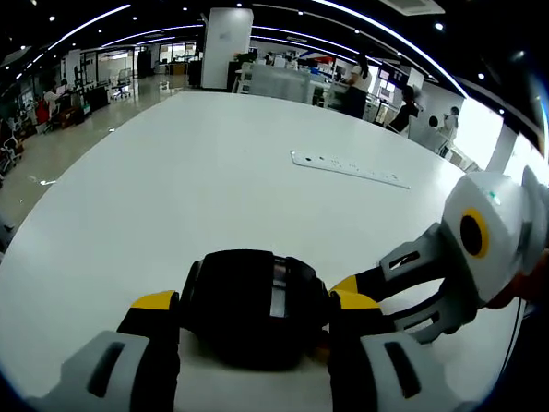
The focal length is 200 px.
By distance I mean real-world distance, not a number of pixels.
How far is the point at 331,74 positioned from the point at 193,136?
19.640 feet

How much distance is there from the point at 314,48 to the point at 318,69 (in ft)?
3.41

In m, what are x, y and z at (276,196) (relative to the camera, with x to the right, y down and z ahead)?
(0.002, -0.013, 0.262)

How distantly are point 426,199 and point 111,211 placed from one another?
612 millimetres

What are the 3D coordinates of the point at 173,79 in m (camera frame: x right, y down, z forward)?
(-2.857, -3.689, 4.224)

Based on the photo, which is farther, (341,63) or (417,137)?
(341,63)

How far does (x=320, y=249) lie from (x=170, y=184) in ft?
0.69

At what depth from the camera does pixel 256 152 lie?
345 millimetres

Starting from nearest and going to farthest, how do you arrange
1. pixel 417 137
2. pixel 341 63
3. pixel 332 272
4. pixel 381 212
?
1. pixel 332 272
2. pixel 381 212
3. pixel 417 137
4. pixel 341 63

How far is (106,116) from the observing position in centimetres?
232.7

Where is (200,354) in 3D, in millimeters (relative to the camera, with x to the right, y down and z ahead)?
(-53, 111, 107)

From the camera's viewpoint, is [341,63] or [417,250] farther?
[341,63]

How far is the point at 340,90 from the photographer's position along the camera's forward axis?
8.456 feet

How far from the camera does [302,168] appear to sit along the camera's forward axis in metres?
0.33

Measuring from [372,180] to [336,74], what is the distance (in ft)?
19.66

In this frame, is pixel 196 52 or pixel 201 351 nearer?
pixel 201 351

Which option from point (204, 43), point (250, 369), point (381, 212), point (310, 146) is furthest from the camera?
point (204, 43)

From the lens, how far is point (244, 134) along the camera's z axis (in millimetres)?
402

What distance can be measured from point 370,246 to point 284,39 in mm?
6767

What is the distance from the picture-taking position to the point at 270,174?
30.0cm

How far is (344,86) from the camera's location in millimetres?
2493

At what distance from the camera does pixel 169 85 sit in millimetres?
4029

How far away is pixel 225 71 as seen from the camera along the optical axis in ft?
13.49
